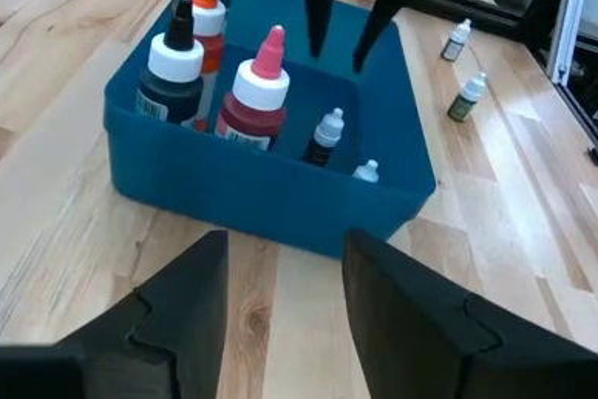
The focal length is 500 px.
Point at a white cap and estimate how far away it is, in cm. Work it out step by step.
Pixel: (173, 64)
Edges: (148, 54), (201, 64)
Size in the image = sqrt((201 - 148)^2 + (64 - 54)^2) = 54 px
Real size: about 2.8 cm
Distance from the camera = focal length * real size / size in the image = 500 * 2.8 / 54 = 25.9 cm
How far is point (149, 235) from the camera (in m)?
0.286
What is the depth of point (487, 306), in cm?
6.9
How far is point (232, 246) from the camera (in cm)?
29.7
